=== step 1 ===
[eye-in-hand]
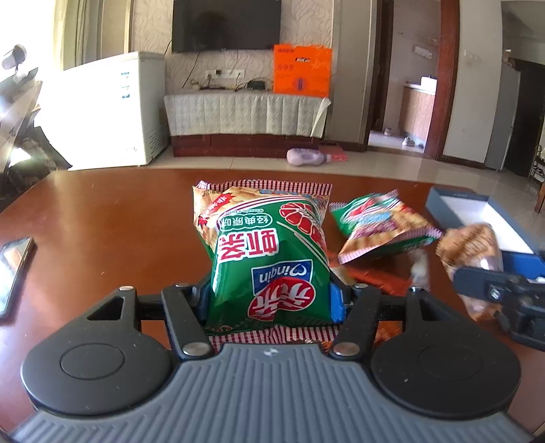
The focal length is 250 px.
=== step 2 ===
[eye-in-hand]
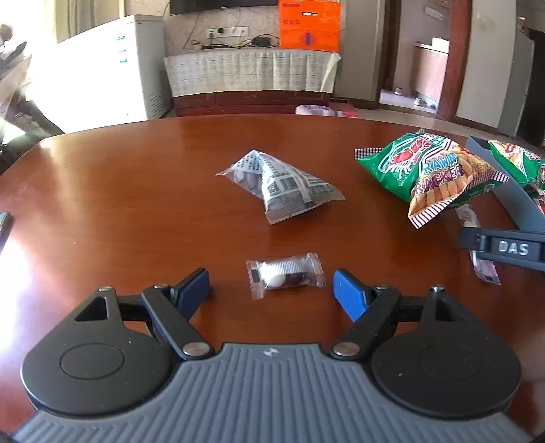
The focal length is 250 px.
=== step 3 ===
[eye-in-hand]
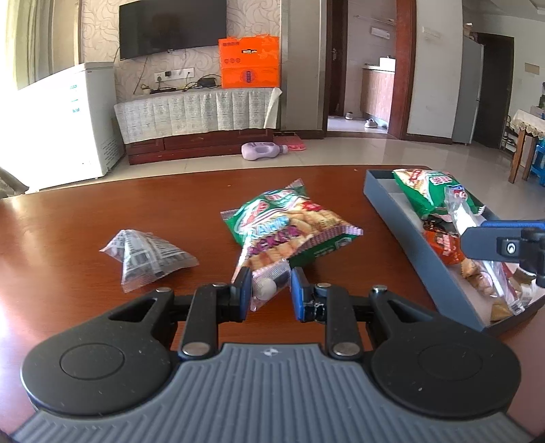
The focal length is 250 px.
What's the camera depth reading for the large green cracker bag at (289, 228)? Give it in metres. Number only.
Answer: 0.21
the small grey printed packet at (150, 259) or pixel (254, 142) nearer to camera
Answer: small grey printed packet at (150, 259)
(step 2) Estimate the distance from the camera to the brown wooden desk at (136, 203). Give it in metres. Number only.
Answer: 0.23
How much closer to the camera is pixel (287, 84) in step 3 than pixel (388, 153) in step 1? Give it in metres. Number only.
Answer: 0.39
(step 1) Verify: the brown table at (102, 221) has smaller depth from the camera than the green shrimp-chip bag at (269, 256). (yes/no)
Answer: no
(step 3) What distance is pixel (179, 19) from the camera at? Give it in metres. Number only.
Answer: 1.51
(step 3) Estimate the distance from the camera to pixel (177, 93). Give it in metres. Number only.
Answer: 1.62
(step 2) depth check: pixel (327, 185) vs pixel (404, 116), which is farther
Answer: pixel (404, 116)
